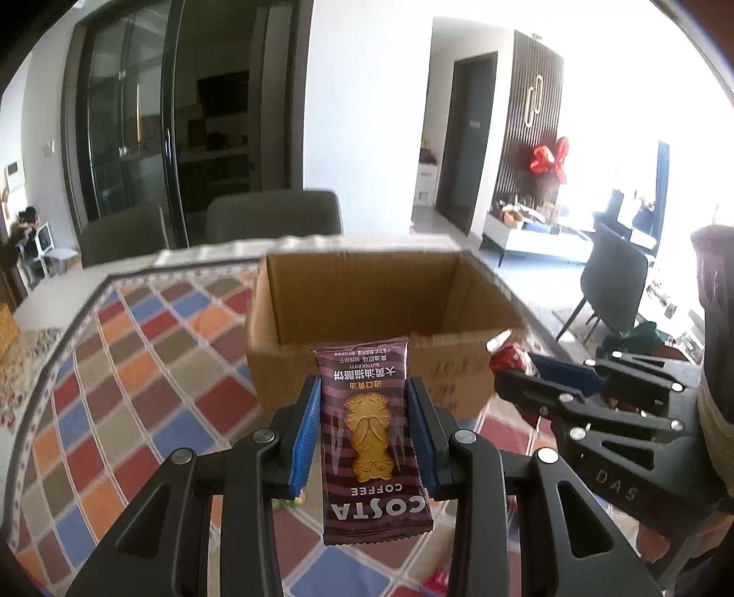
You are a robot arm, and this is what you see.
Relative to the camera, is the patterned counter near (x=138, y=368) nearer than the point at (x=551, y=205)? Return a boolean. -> True
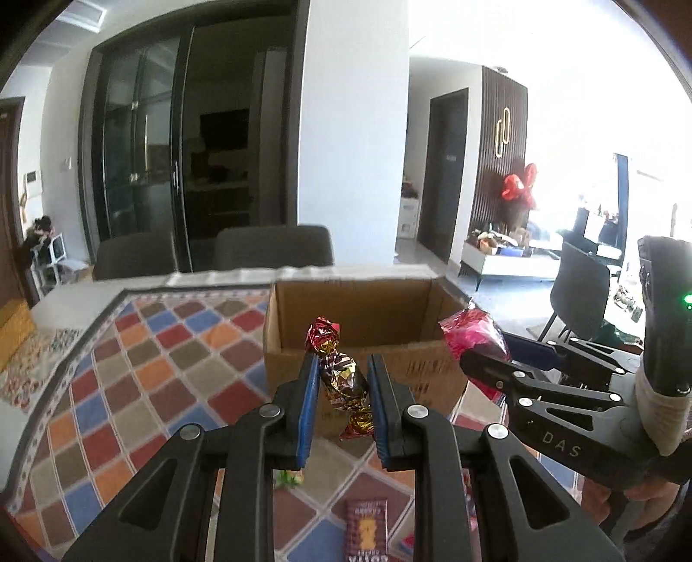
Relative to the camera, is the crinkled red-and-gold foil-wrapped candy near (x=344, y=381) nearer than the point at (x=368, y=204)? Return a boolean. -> True
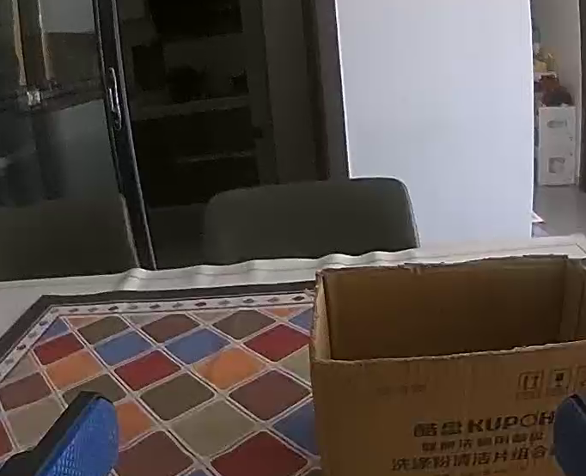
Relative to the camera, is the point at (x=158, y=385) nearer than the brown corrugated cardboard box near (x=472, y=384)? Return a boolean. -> False
